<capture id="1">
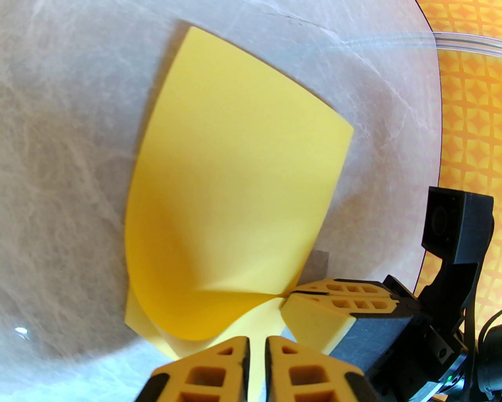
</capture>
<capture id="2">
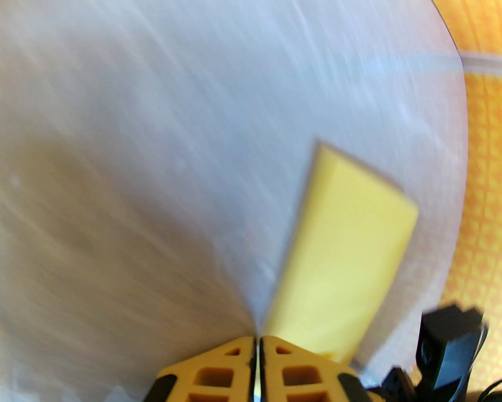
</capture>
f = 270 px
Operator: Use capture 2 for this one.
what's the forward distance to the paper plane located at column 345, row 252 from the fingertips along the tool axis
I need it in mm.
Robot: 28 mm.
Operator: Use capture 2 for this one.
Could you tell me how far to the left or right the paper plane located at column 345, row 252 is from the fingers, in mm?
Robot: 49 mm right.
